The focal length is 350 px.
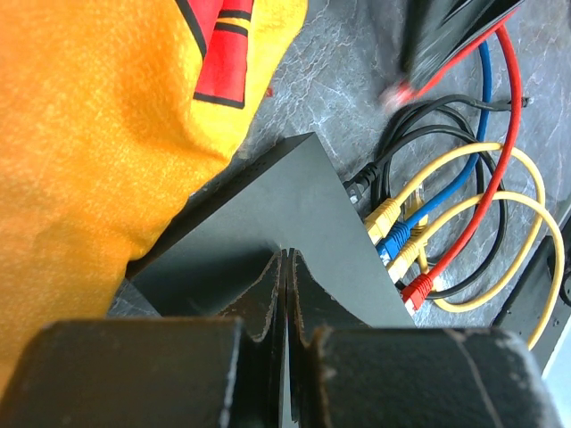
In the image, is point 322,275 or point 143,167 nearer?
point 143,167

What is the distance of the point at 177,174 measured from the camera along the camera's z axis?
0.368 feet

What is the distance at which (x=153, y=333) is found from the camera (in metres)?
0.03

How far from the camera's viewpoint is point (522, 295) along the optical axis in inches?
13.52

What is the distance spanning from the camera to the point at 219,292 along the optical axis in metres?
0.14

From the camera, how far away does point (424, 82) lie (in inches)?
8.02

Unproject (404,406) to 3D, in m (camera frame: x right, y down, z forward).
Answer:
(0.010, 0.016, 0.029)

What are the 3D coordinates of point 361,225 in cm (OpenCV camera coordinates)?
(3.6, 0.5, 17.7)

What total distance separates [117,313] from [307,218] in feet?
0.29

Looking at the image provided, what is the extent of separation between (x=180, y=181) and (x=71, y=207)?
34 millimetres

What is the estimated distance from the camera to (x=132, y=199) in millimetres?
102

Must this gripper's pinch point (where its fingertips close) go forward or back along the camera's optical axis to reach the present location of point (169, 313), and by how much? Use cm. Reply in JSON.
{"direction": "back", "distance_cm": 2.2}

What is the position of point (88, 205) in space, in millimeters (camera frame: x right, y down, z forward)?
(-53, -3, 91)

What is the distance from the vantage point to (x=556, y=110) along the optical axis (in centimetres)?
36.7

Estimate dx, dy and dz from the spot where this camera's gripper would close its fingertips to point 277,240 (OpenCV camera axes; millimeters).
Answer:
(-4, -8, 1)

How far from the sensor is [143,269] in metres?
0.12

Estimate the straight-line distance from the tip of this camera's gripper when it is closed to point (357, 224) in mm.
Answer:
46

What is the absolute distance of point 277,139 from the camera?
176 mm

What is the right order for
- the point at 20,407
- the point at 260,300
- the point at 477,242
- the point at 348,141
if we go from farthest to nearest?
1. the point at 477,242
2. the point at 348,141
3. the point at 260,300
4. the point at 20,407

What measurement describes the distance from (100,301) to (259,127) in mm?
103

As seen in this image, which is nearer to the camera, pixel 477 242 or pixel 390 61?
pixel 390 61

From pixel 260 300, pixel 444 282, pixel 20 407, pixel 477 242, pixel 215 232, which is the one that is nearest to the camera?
pixel 20 407

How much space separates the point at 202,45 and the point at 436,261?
227 mm

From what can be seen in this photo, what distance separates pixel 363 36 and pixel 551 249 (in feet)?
1.08

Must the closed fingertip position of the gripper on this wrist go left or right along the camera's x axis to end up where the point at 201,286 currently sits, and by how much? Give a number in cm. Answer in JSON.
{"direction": "left", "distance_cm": 3.2}

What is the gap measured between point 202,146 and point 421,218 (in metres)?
0.16

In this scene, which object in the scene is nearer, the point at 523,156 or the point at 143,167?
the point at 143,167
